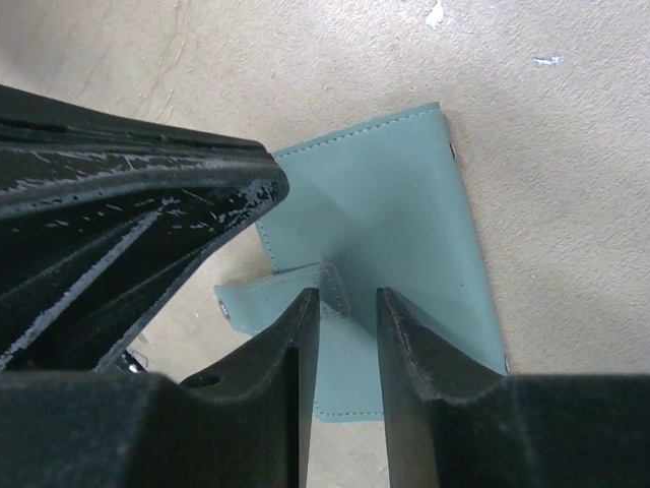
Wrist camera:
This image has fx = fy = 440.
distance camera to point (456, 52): 13 centimetres
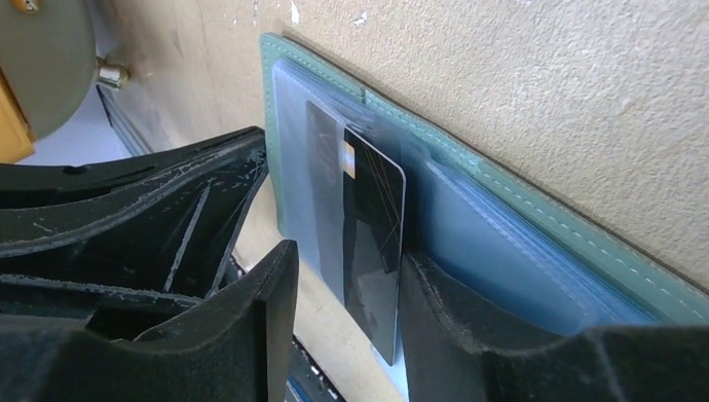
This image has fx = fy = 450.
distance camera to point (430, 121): 12 centimetres
